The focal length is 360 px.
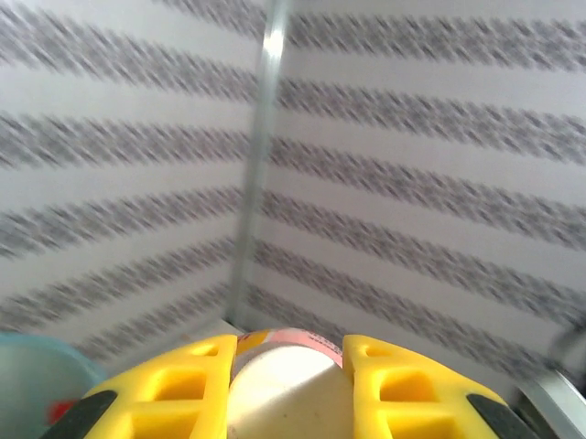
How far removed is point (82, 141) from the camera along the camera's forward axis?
556mm

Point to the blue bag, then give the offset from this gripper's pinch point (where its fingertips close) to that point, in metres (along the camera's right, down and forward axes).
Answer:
(33, 375), offset (-0.272, 0.130, 0.288)

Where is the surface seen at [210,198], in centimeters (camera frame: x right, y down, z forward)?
(-17.7, -5.5, 83.4)

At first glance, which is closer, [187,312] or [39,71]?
[39,71]

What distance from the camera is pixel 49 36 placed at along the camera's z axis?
1.570 feet

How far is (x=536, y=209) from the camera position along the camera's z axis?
0.607 m

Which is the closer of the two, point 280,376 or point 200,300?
point 280,376

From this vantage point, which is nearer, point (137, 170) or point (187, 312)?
point (137, 170)

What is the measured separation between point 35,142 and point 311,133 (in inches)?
20.54

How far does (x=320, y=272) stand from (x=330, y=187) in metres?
0.206

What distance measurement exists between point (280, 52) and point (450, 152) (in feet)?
1.437

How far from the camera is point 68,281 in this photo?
605 millimetres

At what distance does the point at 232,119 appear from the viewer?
0.812 meters

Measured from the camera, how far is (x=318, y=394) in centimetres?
6.3

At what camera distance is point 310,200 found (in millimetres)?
843

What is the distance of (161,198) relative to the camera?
0.716 m

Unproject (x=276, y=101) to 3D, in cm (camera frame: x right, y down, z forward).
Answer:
(-2.3, -28.6, 84.7)

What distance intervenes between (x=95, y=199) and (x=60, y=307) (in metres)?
0.194
